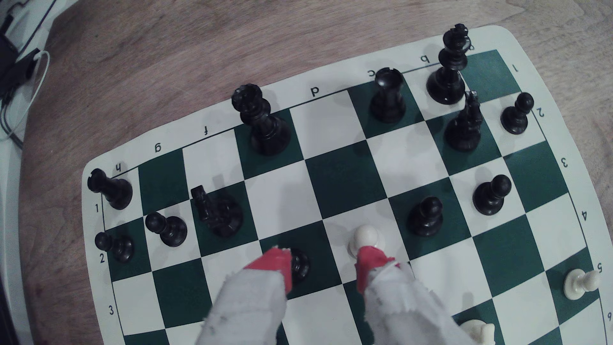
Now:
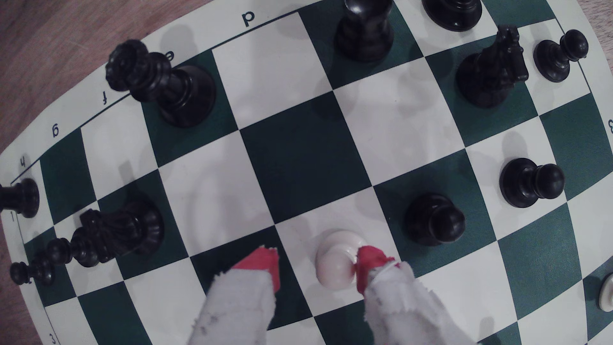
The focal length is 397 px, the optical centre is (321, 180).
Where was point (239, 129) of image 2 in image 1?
[305, 159]
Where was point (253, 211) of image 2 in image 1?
[309, 210]
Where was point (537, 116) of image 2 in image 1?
[501, 157]
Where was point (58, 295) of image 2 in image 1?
[132, 270]
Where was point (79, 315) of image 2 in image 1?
[150, 287]
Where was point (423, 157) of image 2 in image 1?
[421, 181]
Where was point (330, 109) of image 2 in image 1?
[364, 150]
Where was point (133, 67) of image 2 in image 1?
[253, 98]
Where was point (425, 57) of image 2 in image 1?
[425, 120]
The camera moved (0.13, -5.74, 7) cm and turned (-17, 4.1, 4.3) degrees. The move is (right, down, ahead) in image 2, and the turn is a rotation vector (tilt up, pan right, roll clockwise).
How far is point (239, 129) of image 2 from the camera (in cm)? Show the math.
In image 1: (305, 159)
Lens distortion: small
With the camera's turn undone = (305, 159) rotated by (17, -4.1, -4.3) degrees = (268, 37)
Parallax in y = 37 - 129 = -92 px
Pixels from centre = 37 - 180 = -143 px
Depth = (focal length * move down - pixels from centre * move ahead) / parallax = (397 * (-5.74) - (-143) * 7) / (-92) = (-2278.78 - (-1001)) / (-92) = -1277.78 / (-92) = 13.9 cm
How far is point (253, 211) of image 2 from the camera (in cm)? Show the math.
In image 1: (309, 210)
Lens distortion: small
With the camera's turn undone = (309, 210) rotated by (17, -4.1, -4.3) degrees = (278, 93)
Parallax in y = 93 - 211 = -118 px
Pixels from centre = 93 - 180 = -87 px
Depth = (focal length * move down - pixels from centre * move ahead) / parallax = (397 * (-5.74) - (-87) * 7) / (-118) = (-2278.78 - (-609)) / (-118) = -1669.78 / (-118) = 14.2 cm
